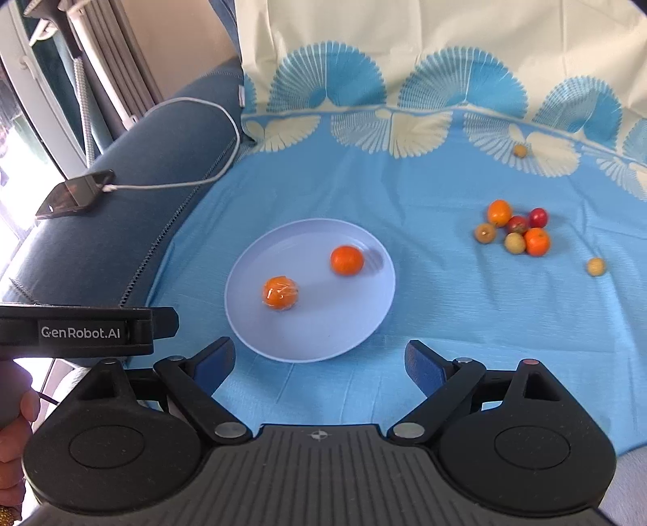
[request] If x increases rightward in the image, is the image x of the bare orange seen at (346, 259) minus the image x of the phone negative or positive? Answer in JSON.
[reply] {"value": "positive"}
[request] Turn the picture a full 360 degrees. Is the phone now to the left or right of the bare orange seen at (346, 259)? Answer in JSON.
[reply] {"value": "left"}
